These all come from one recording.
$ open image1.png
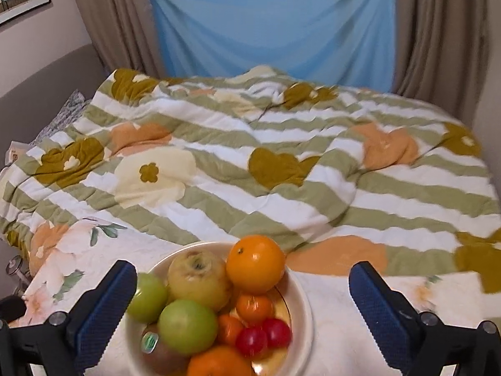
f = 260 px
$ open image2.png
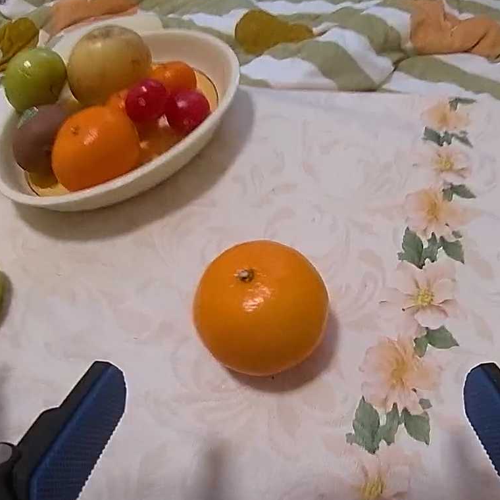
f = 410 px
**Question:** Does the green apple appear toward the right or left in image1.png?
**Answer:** left

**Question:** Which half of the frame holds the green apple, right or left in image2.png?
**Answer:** left

